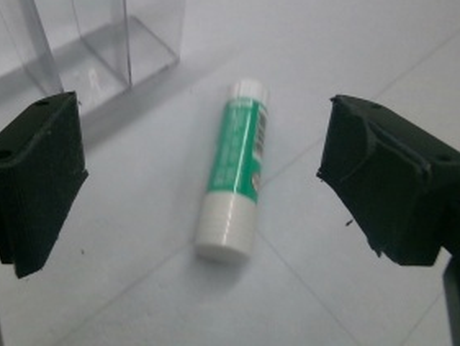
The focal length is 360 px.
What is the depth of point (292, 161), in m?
0.199
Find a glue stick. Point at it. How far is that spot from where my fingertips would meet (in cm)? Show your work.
Where the fingertips would meet: pixel (195, 134), depth ~ 10.8 cm
Glue stick: pixel (226, 227), depth ~ 15.3 cm
Ahead = object depth - fingertip depth = 15.3 - 10.8 = 4.5 cm
Right of the fingertips ~ 1.5 cm
Down from the fingertips ~ 3.8 cm
Straight-line distance = sqrt(ahead**2 + right**2 + down**2) = sqrt(4.5**2 + 1.5**2 + 3.8**2) = 6.1 cm
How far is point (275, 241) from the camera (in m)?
0.176
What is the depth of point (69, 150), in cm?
9.9
